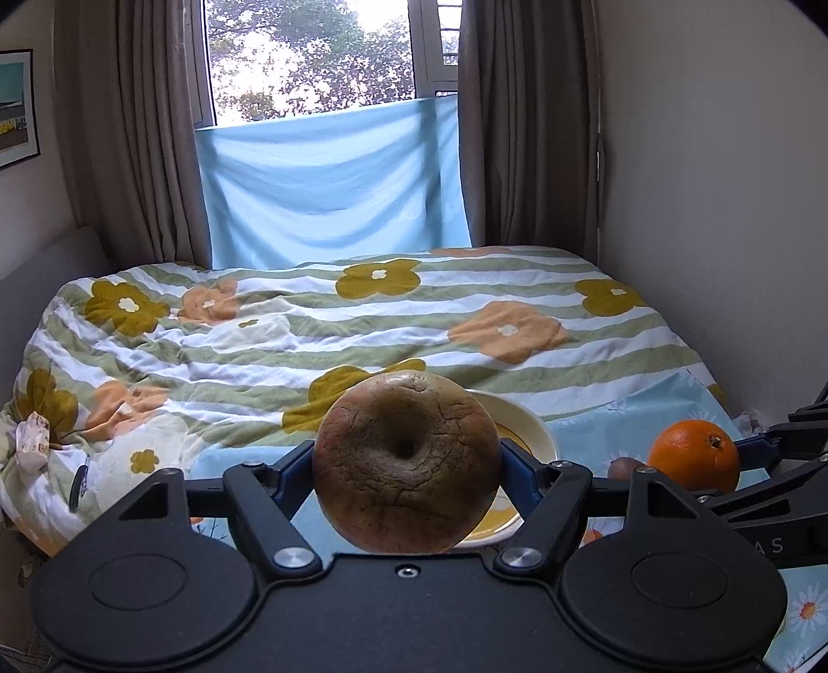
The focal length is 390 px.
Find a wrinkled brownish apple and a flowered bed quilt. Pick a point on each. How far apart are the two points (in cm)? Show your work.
Wrinkled brownish apple: at (407, 452), depth ~ 12.4 cm
Flowered bed quilt: at (148, 367), depth ~ 89.8 cm
Gap in the image plane ~ 72.1 cm
Depth gap = 89.8 - 12.4 = 77.4 cm
Straight-line distance = sqrt(gap in the image plane**2 + depth gap**2) = sqrt(72.1**2 + 77.4**2) = 105.8 cm
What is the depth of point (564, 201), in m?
1.378
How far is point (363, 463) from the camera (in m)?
0.119
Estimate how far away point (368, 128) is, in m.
1.332
